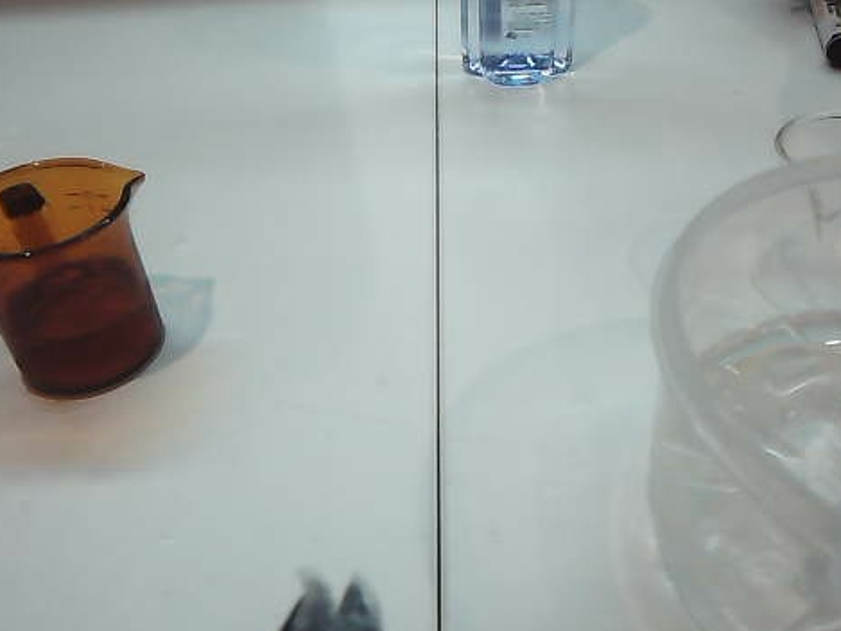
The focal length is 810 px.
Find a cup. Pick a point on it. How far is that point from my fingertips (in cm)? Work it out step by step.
Where the fingertips would meet: pixel (337, 599), depth ~ 9.6 cm
Cup: pixel (54, 287), depth ~ 25.3 cm
Ahead = object depth - fingertip depth = 25.3 - 9.6 = 15.7 cm
Right of the fingertips ~ -10.2 cm
Down from the fingertips ~ -3.6 cm
Total distance = sqrt(ahead**2 + right**2 + down**2) = sqrt(15.7**2 + (-10.2)**2 + (-3.6)**2) = 19.1 cm
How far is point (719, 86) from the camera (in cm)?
42.7
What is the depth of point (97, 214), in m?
0.282
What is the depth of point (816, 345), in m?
0.267
